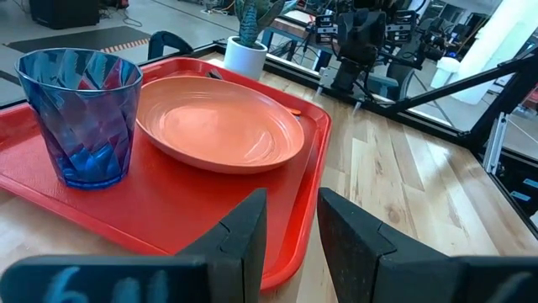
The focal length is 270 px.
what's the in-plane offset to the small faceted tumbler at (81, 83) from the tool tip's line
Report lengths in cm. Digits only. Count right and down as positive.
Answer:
-19.4, -3.0
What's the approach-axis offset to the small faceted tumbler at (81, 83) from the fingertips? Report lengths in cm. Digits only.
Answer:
17.1
